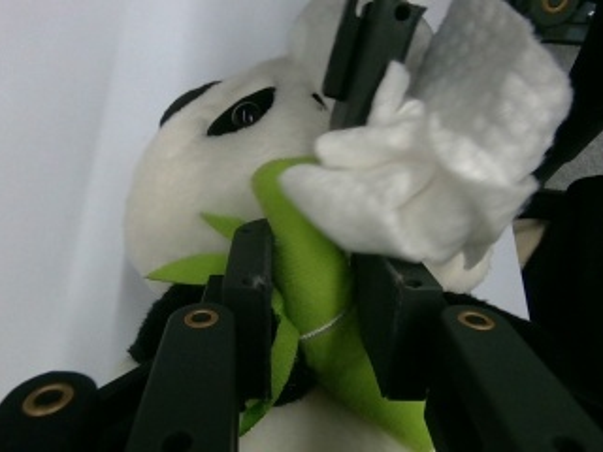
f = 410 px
### Could you estimate how far point (x=140, y=136) is from the camera? A rough figure will do. Tell me briefly.
233mm, roughly.

### What's the z-distance of point (x=257, y=204) from the camera? A rough figure will do. Tell me briefly.
97mm from the camera.

### What's the distance to point (x=97, y=317) from the camera position? A rough figure will do. Tell me briefly.
The depth is 201mm.

### Can you tell how far point (x=398, y=53) is from the camera? A rough figure will do. Tell me briefly.
About 82mm from the camera.

### How far away from the viewer does point (x=330, y=161) sit? A rough figure will do. Tell me briefly.
Approximately 81mm.

